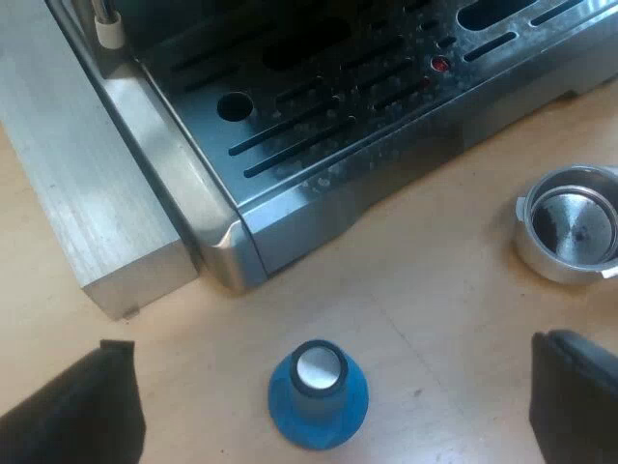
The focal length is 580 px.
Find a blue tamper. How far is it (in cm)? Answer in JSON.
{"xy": [319, 395], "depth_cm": 23.7}
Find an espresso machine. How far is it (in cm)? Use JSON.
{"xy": [268, 118], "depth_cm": 30.7}
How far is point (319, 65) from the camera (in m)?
0.323
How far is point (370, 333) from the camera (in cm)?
31.9
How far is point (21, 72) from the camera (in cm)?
32.5
